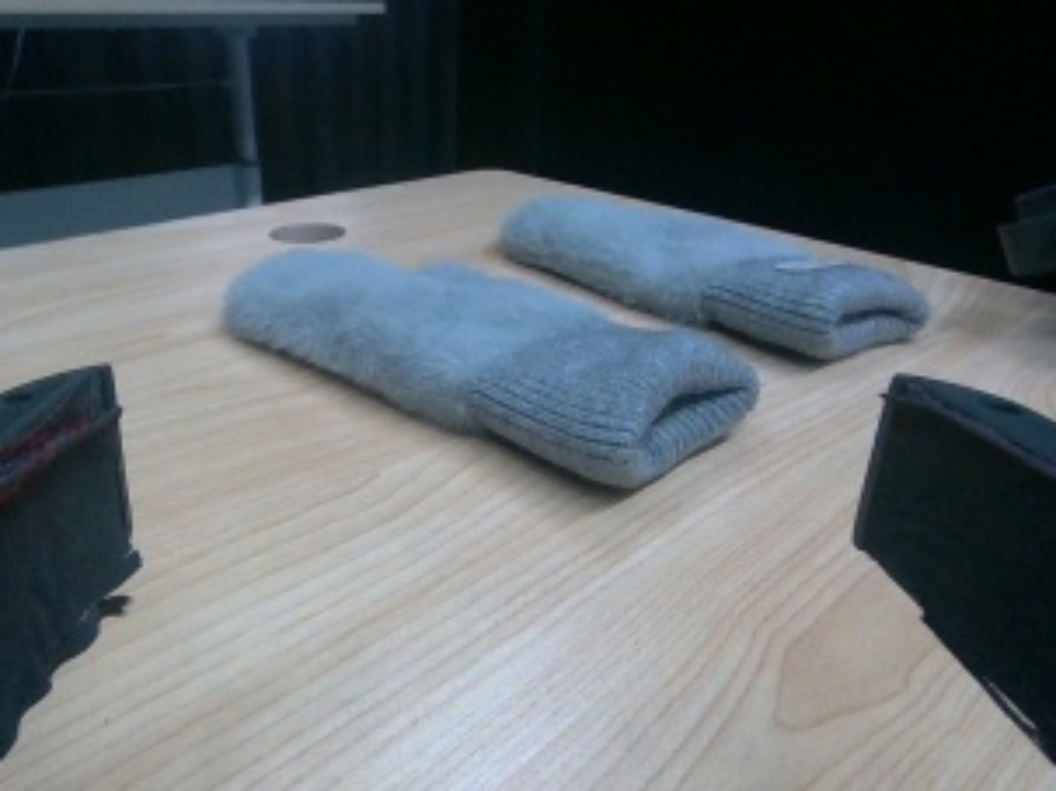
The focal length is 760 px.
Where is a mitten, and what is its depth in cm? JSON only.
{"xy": [681, 263], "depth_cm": 35.9}
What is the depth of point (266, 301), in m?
0.325
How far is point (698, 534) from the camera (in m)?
0.215
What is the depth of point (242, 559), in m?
0.204
